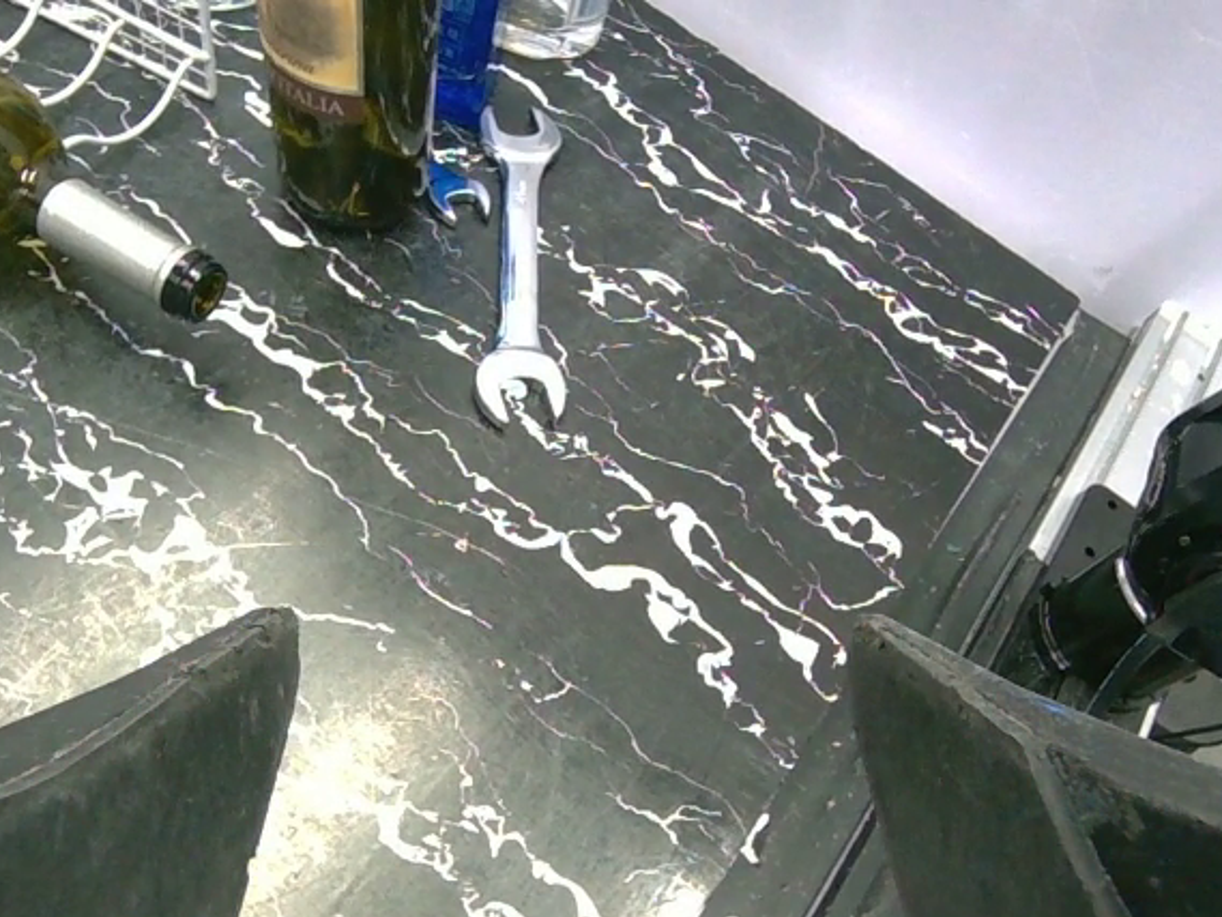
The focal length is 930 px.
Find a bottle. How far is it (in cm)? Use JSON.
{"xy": [351, 48], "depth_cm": 37.0}
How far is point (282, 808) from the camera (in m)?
0.321
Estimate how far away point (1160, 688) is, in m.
0.403
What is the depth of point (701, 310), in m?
0.497
